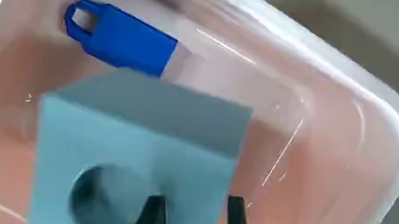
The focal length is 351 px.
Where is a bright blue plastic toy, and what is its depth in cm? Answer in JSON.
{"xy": [119, 39], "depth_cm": 31.4}
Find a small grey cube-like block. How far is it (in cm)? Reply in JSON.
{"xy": [137, 169], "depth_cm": 14.9}
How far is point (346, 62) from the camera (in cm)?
23.8
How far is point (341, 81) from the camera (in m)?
0.24
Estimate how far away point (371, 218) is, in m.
0.28
